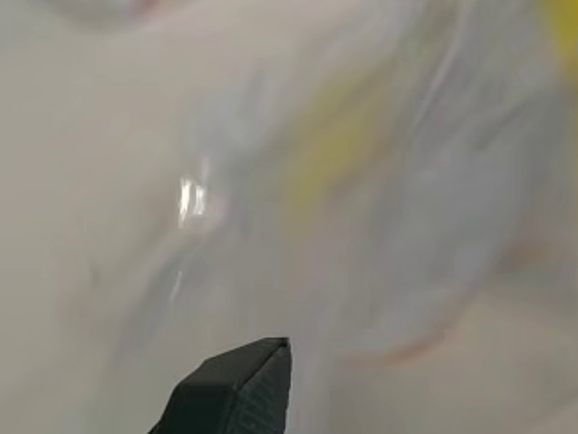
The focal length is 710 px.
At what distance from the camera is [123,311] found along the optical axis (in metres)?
0.242

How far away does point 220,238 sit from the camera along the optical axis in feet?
0.847

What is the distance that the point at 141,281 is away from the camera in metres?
0.252

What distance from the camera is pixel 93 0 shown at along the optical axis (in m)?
0.465

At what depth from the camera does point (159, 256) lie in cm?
26.0

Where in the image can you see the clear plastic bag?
[405, 174]

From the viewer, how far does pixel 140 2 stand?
17.07 inches

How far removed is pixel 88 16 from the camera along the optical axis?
1.476ft
